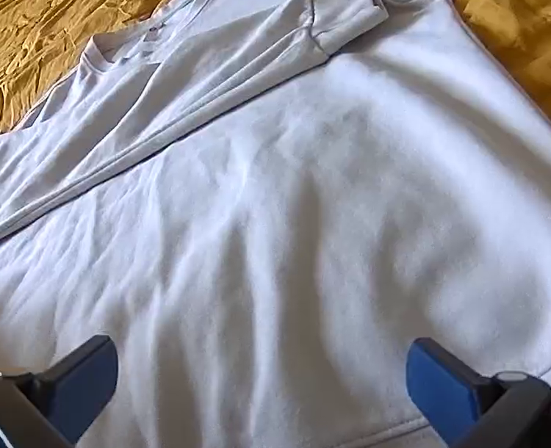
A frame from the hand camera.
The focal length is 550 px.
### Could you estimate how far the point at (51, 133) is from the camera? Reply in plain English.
The point at (51, 133) sits 53.4cm from the camera.

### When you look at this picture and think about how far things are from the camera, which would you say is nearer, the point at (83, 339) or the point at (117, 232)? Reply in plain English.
Weighing the point at (83, 339) against the point at (117, 232) for camera distance, the nearer is the point at (83, 339).

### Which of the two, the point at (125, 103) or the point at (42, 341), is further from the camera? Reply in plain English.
Checking the point at (125, 103) against the point at (42, 341), the farther from the camera turns out to be the point at (125, 103).

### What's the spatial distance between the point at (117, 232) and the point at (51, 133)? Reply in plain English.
Taking depth into account, the point at (117, 232) and the point at (51, 133) are 27.2cm apart.

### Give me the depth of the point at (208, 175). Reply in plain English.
The camera sees the point at (208, 175) at a depth of 30.9cm.

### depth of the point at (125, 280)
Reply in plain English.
The image puts the point at (125, 280) at a depth of 27.2cm.

